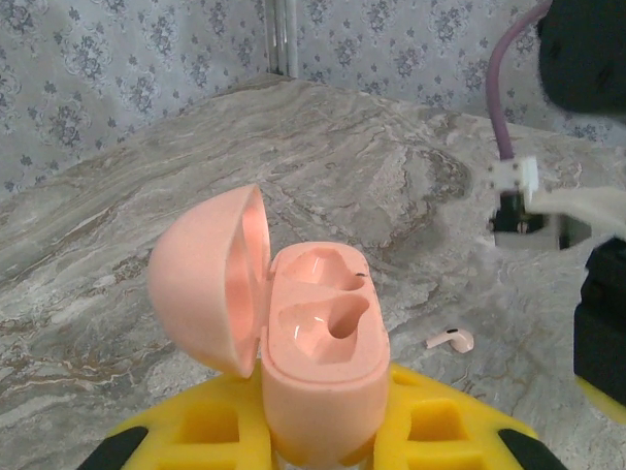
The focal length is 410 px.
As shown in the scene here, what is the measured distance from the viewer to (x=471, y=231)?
382mm

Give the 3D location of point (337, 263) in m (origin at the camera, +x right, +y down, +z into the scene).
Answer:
(0.005, 0.006, 0.088)

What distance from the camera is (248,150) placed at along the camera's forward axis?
50.5 cm

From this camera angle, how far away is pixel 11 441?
0.774ft

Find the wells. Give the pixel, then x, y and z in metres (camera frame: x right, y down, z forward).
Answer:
[322, 322], at (0.002, 0.016, 0.073)

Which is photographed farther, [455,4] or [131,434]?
[455,4]

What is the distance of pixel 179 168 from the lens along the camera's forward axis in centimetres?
47.2

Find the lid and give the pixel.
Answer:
[202, 281]

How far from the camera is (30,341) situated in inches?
11.41

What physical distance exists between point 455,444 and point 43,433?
0.271 metres

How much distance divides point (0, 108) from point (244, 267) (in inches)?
19.30

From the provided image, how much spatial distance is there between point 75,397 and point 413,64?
2.146 feet

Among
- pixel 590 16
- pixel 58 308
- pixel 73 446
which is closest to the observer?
pixel 590 16

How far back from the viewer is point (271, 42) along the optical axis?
0.756 metres

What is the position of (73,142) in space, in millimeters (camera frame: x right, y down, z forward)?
(-297, -115, 500)

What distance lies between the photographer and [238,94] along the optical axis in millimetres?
651

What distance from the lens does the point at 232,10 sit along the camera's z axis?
0.656 meters

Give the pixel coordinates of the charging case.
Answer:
(326, 348)

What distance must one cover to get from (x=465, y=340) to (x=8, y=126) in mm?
498

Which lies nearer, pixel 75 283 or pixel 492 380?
pixel 492 380
